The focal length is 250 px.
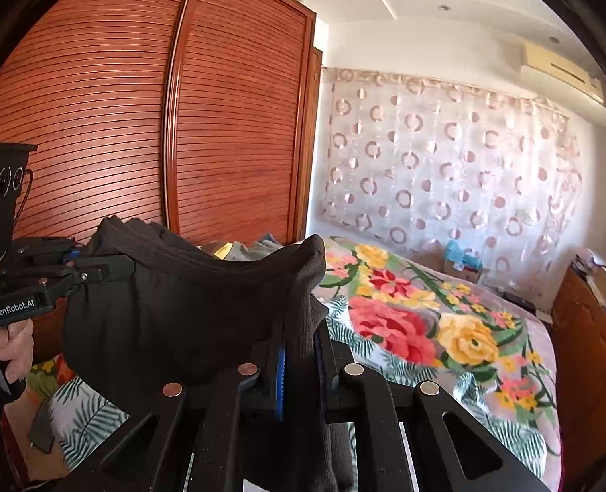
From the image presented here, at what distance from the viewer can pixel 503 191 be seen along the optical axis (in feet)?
4.369

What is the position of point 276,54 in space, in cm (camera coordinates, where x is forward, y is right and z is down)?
(89.8, -11.6, -88.2)

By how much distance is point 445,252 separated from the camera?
5.698 feet

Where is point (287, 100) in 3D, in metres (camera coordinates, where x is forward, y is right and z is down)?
(1.057, -0.073, -0.700)

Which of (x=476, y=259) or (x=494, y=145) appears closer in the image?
(x=494, y=145)

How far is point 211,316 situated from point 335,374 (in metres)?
0.104

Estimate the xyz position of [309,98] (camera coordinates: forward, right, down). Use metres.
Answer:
(1.182, 0.037, -0.792)

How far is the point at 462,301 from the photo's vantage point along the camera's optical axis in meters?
1.013

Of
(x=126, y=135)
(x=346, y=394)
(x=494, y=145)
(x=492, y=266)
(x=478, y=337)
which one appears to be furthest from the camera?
(x=492, y=266)

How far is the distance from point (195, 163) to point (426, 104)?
1.661 m

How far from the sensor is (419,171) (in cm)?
170.2

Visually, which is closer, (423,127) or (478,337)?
(478,337)

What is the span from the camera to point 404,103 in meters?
1.589

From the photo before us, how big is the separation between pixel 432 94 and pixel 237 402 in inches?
81.12

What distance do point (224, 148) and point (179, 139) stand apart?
0.200m

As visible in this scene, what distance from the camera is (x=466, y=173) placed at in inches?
58.31

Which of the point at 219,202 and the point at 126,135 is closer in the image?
the point at 126,135

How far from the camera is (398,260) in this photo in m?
1.355

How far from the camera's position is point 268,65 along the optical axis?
88.9 centimetres

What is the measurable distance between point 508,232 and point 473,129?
2.579 ft

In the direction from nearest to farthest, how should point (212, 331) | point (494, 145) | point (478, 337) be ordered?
1. point (212, 331)
2. point (478, 337)
3. point (494, 145)

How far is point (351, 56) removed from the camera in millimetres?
1677
